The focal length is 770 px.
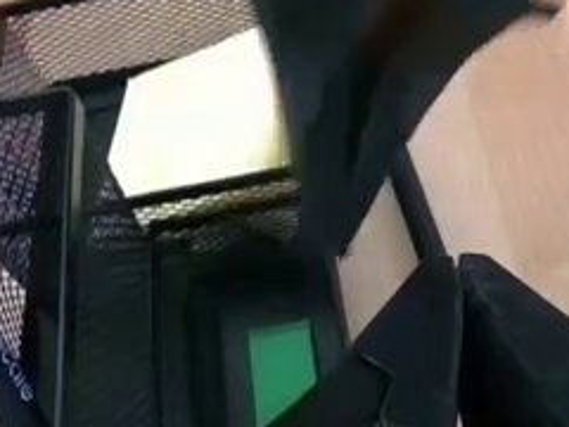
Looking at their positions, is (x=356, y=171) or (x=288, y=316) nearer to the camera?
(x=356, y=171)

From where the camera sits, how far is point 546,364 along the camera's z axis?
71 millimetres

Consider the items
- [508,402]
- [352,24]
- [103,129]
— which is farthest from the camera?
[103,129]

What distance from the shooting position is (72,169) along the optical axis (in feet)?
0.590

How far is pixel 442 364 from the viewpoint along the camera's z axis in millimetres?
72

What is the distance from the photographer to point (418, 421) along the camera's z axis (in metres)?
0.061

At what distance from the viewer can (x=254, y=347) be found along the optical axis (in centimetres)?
24.4

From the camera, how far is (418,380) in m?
0.068

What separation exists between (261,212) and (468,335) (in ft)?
0.525

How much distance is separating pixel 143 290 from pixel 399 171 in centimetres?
10.5

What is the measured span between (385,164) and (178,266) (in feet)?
0.328

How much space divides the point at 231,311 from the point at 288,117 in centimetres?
10.4

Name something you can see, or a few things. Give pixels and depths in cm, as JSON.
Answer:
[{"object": "green block", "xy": [278, 371], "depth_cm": 23.6}]

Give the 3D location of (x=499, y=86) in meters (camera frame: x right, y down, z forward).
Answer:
(0.086, -0.051, 0.298)

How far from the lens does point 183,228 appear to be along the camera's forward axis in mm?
243

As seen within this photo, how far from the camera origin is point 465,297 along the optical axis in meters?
0.088

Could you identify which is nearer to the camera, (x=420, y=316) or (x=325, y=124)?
(x=420, y=316)

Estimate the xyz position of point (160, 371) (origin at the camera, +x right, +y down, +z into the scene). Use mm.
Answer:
(-33, 43, 219)
